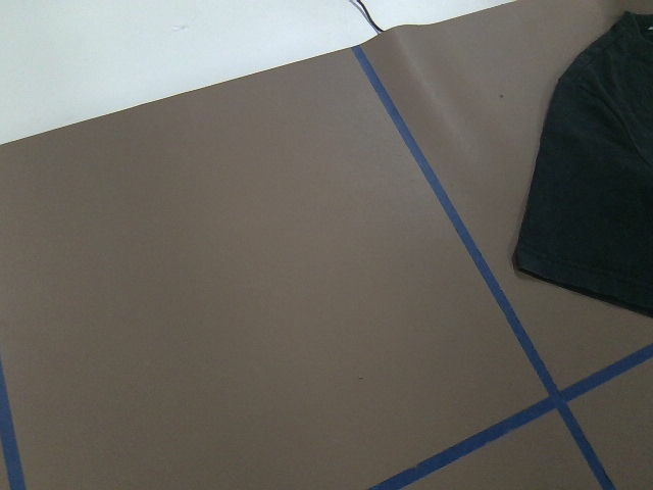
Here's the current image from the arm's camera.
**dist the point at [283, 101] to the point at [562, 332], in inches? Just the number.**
13.4

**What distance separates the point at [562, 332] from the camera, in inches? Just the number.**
16.3

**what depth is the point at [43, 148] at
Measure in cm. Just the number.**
44.1

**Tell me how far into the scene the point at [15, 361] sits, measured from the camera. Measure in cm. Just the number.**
37.0

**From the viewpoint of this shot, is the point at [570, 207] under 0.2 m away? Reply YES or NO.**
NO.

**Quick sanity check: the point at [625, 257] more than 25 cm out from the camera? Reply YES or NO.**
YES.

